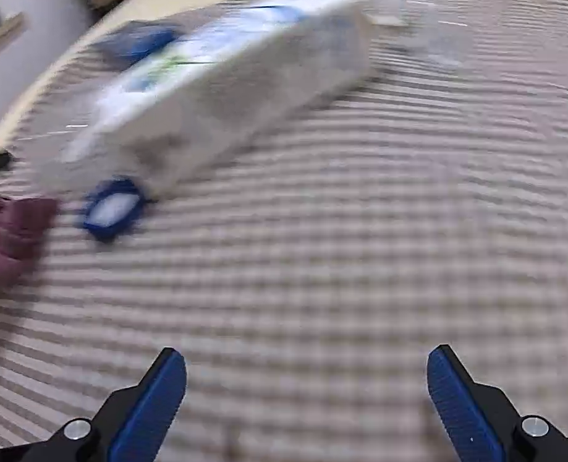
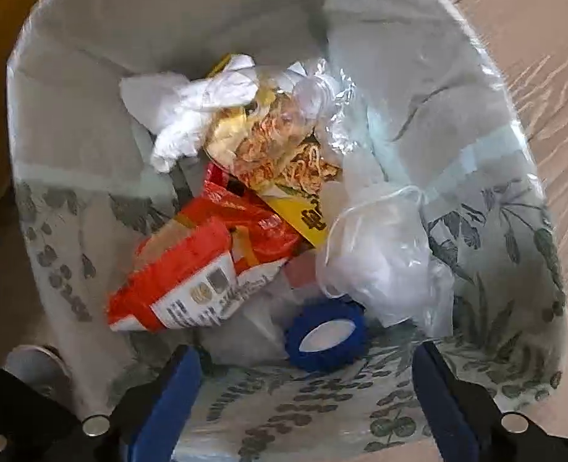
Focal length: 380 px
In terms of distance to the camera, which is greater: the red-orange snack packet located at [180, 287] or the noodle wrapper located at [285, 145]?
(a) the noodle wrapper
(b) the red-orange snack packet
(a)
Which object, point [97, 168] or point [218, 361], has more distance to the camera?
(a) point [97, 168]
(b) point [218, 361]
(b)
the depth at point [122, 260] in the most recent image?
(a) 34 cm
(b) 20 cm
(b)
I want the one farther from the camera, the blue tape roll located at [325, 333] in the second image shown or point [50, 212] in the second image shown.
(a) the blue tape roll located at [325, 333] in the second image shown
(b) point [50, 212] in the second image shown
(a)
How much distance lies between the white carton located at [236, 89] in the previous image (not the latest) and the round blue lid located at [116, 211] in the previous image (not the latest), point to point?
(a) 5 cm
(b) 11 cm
(b)
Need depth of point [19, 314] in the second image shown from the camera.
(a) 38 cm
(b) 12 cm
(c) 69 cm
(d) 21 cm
(a)
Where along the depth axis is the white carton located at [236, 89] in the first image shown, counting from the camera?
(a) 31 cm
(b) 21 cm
(b)
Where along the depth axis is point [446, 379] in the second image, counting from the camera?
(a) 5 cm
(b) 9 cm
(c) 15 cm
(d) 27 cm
(b)
